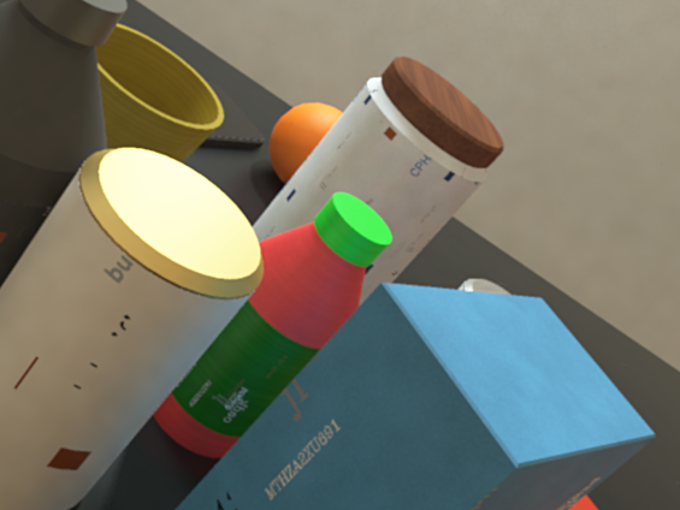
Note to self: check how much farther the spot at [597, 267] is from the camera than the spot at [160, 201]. 80.0 centimeters
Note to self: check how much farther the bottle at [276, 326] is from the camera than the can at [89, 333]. 9.5 centimeters
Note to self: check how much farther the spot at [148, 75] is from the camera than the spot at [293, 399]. 21.6 centimeters
